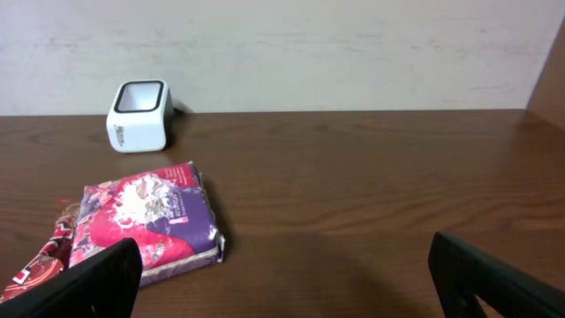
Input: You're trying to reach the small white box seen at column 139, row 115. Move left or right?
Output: left
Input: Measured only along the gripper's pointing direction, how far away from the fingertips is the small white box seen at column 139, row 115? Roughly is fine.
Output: 14 inches
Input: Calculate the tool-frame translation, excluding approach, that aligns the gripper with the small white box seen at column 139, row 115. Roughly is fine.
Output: left 9 inches; down 2 inches
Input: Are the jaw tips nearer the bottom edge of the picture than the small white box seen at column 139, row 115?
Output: yes
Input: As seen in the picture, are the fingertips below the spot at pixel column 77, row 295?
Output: no
